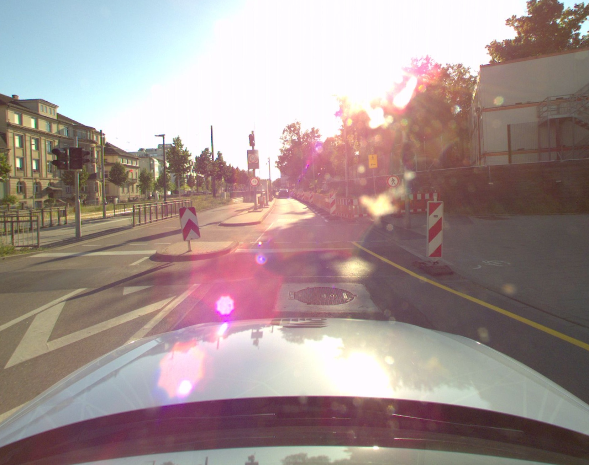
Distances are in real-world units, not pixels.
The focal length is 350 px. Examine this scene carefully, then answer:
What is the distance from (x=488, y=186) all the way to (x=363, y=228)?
6.65m

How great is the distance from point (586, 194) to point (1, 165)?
119 feet

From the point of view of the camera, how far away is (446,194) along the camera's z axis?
16.5m

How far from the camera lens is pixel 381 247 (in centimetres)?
897

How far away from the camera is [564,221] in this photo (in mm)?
11266

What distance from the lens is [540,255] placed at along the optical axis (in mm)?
7149

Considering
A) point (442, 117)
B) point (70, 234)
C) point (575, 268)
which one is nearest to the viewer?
point (575, 268)

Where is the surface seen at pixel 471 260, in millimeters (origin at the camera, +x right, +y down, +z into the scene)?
(3512, 533, 7029)

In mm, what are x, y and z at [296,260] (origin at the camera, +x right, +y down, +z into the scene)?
(33, 567, 7478)

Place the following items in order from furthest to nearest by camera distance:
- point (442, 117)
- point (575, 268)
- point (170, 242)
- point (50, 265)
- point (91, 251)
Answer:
point (442, 117)
point (170, 242)
point (91, 251)
point (50, 265)
point (575, 268)

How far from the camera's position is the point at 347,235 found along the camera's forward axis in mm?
11571

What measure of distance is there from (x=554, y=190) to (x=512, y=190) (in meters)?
1.51

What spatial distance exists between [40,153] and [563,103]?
72087mm

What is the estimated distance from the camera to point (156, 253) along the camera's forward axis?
28.6 feet

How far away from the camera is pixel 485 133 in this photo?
70.0 ft

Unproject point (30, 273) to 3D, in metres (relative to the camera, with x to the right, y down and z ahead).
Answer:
(-5.17, 0.76, 6.90)

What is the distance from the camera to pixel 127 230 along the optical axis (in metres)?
14.1

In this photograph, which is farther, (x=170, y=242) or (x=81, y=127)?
(x=81, y=127)

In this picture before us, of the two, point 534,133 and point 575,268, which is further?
point 534,133

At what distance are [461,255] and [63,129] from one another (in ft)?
255

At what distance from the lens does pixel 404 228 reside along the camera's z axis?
1233cm

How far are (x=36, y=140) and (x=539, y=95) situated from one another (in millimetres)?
70771

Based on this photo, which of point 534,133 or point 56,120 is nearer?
point 534,133
